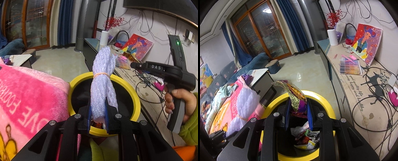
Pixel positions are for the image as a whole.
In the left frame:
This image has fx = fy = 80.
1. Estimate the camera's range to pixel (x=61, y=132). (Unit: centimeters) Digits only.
6.1
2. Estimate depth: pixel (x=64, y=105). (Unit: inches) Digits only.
7.3
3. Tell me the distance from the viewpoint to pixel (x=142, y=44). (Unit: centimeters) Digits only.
69.1
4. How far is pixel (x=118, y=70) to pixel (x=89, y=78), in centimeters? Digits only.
29.4
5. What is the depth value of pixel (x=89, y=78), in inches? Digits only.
14.2
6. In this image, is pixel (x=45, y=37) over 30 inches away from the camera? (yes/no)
Yes.
